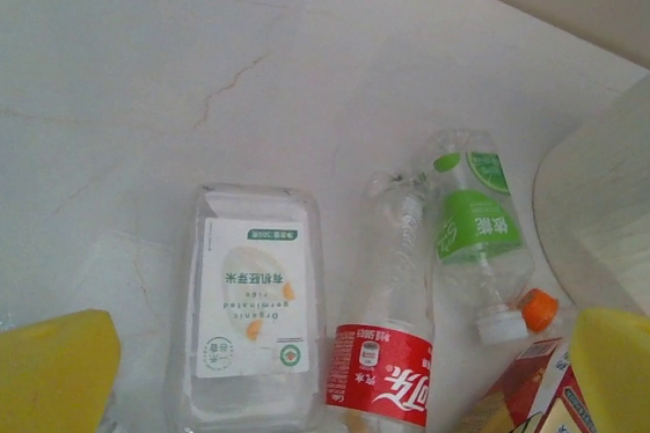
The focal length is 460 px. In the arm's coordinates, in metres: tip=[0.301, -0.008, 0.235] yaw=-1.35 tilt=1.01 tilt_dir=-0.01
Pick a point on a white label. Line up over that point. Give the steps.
White label: pixel (252, 331)
Going straight down, the gripper lands at: (234, 386)
Gap right in the image ≈ 0.007 m
Gap up in the image ≈ 0.027 m
Image right, in the arm's axes = (cos(yaw), sin(yaw)) = (cos(-1.35), sin(-1.35)) = (0.219, -0.976)
Image up, in the arm's axes = (-sin(yaw), cos(yaw)) = (0.976, 0.219)
Move = gap right × image right + gap up × image up = 0.007 × (0.219, -0.976) + 0.027 × (0.976, 0.219) = (0.028, -0.001) m
Target = tip + move = (0.301, -0.008) + (0.028, -0.001) = (0.329, -0.009) m
Distance to move = √(0.028² + (-0.001)²) = 0.028 m
Lined up before moving (within 0.02 m)? 0.028 ≥ 0.02, so no
